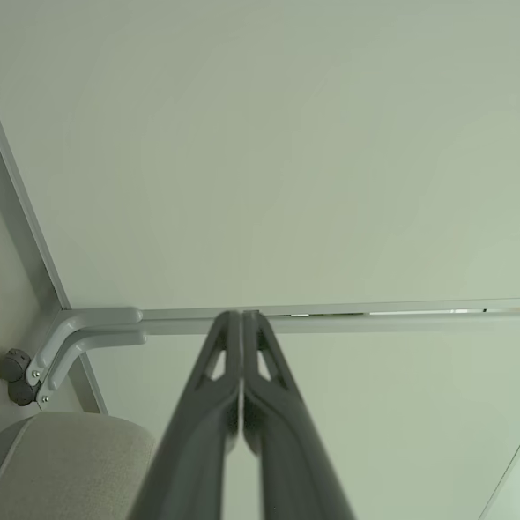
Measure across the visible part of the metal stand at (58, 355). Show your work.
Physical span: about 29.3 cm
Edges: (8, 389), (132, 308)
Apparent span = sqrt((132 - 8)^2 + (389 - 308)^2) = 148 px
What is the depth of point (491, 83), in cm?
64.0
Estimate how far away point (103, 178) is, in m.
0.769
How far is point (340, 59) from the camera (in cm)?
63.5
